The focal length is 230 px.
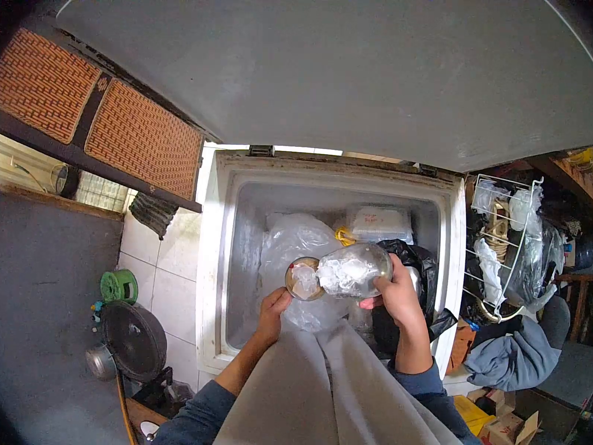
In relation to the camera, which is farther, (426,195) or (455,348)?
(455,348)

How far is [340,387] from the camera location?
271 mm

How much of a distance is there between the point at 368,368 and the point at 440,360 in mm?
247

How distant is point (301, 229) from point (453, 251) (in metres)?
0.36

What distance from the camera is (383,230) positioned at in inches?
20.16

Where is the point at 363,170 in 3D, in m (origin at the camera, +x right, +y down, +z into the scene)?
(0.128, -0.100, 0.421)

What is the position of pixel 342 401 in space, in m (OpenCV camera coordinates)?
(0.059, 0.237, 0.229)

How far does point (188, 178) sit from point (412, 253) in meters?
1.11

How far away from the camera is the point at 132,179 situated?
67.9 cm

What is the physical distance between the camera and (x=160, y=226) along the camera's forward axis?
1.27 metres

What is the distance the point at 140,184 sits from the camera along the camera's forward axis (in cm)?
71.6

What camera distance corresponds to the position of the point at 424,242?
18.92 inches

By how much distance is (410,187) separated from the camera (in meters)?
0.42

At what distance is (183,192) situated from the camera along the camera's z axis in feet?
3.51

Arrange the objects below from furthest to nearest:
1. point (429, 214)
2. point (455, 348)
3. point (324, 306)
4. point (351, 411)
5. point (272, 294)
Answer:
point (455, 348)
point (324, 306)
point (429, 214)
point (272, 294)
point (351, 411)

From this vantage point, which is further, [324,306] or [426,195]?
[324,306]

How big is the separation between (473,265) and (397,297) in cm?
32.6

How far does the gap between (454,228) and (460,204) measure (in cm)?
5.8

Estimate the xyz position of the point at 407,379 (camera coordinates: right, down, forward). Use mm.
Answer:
(173, 246, 263)

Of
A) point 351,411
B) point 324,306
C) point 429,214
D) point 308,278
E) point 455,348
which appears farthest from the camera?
point 455,348

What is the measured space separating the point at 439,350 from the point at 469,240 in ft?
0.90

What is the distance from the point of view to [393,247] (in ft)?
1.39

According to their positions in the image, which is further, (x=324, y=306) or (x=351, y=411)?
(x=324, y=306)
